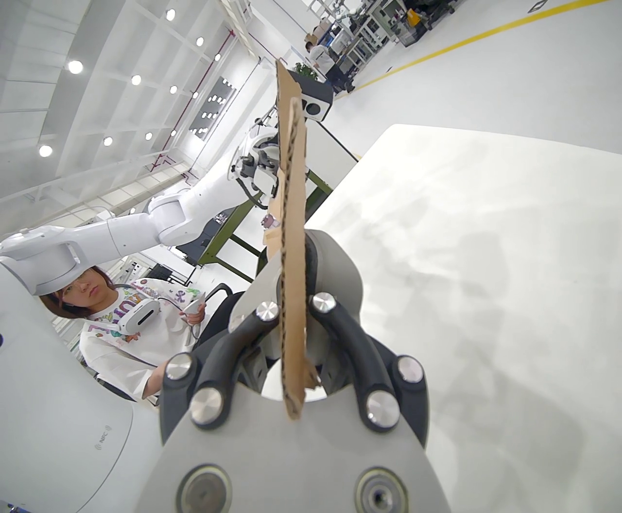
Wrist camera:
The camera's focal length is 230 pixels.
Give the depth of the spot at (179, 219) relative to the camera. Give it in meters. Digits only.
0.510
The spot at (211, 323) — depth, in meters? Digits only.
0.822
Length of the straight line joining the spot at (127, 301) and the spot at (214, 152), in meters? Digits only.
6.211
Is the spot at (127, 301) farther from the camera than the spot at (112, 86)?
no
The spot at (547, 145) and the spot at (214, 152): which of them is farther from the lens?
spot at (214, 152)
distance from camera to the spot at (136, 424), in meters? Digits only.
0.401
